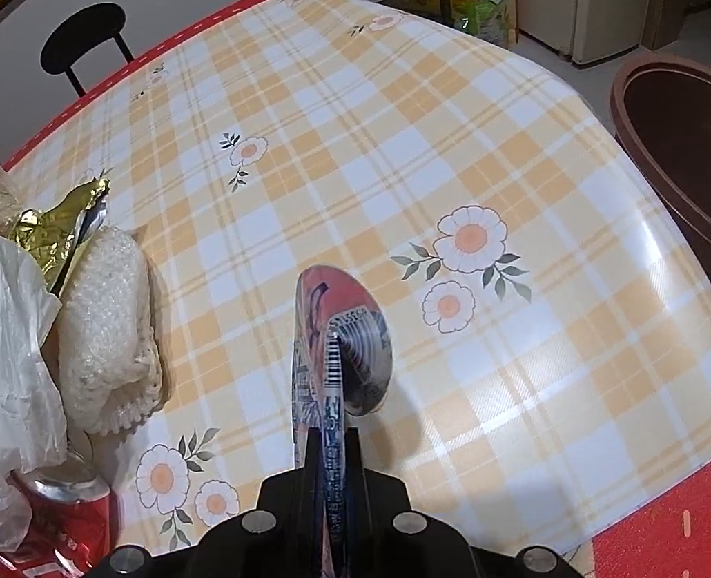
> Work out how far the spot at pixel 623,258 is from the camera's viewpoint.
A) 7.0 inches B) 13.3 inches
A
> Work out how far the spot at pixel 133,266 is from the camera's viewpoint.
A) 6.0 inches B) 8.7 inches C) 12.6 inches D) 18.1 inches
B
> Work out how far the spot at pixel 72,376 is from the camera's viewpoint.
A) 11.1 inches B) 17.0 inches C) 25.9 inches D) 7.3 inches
D
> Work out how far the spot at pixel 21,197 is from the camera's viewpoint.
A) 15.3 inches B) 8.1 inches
A
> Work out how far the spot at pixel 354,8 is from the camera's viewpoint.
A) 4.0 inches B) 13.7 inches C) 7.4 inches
B
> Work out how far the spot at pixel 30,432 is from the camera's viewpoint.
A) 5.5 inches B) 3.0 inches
A
